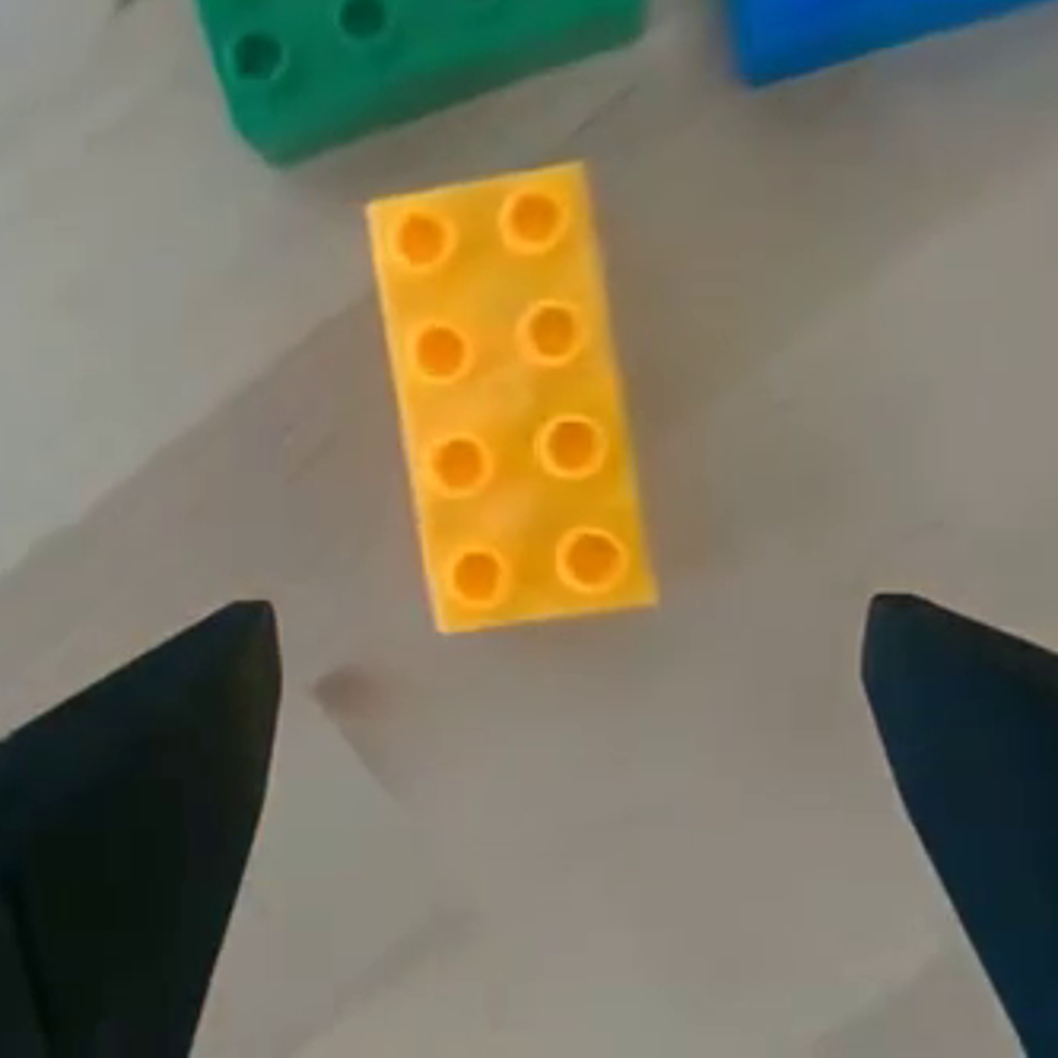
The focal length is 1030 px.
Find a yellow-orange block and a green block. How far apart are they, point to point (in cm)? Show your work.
Yellow-orange block: pixel (509, 395), depth ~ 14.6 cm
Green block: pixel (417, 30), depth ~ 15.1 cm
Offset in the image plane ~ 5.6 cm
Depth offset = 15.1 - 14.6 = 0.5 cm
Distance = sqrt(offset in the image plane**2 + depth offset**2) = sqrt(5.6**2 + 0.5**2) = 5.6 cm
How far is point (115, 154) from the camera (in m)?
0.178
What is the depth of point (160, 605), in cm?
17.9
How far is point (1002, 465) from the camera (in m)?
0.162
